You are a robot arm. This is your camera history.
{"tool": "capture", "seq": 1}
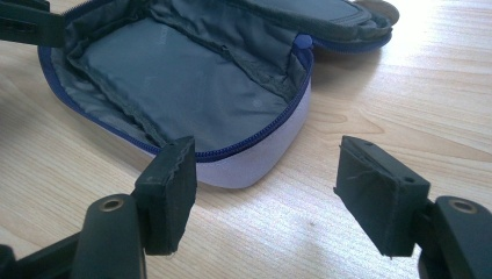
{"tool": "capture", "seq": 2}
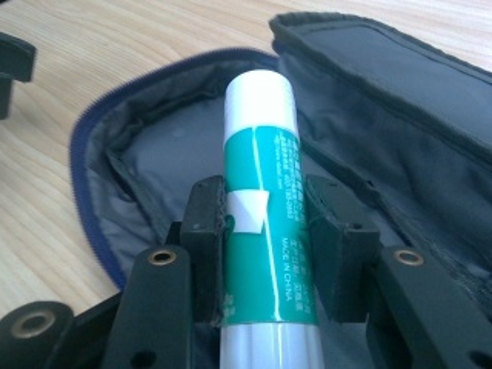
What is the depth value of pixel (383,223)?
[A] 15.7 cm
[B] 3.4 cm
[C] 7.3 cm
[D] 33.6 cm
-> [A]
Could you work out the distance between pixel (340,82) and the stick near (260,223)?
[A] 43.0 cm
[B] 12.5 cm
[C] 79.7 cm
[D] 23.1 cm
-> [B]
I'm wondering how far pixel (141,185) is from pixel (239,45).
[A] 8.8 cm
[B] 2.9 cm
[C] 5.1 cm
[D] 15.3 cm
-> [D]
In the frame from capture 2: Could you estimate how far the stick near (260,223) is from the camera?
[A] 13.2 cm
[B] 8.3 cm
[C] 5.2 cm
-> [B]
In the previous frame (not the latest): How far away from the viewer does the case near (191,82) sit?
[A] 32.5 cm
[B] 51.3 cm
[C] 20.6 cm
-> [C]
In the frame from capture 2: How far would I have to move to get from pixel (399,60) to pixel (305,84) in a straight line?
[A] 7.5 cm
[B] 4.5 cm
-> [A]
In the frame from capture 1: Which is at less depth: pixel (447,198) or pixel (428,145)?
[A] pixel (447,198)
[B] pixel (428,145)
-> [A]
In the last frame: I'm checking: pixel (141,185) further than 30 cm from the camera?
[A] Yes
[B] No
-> [B]
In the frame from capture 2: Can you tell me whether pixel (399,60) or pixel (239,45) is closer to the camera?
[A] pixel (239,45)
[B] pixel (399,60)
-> [B]
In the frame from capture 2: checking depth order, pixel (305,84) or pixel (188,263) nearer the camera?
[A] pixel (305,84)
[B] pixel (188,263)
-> [B]
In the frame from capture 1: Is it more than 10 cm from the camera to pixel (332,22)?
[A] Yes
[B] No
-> [A]
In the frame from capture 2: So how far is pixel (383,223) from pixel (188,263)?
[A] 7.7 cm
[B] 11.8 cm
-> [B]
